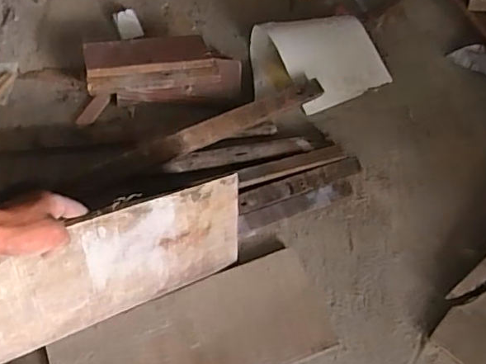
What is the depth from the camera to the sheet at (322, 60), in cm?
89.5
